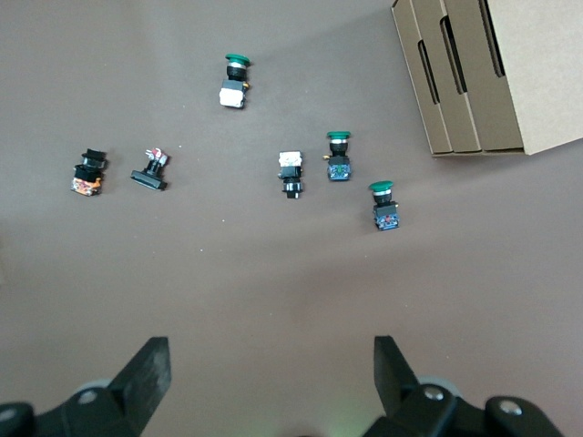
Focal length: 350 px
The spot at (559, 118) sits 32.9 cm from the camera.
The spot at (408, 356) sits 64.5 cm from the camera.
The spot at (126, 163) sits 60.4 cm from the camera.
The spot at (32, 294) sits 65.0 cm from the camera.
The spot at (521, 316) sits 62.7 cm from the camera.
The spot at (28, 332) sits 66.3 cm from the camera.
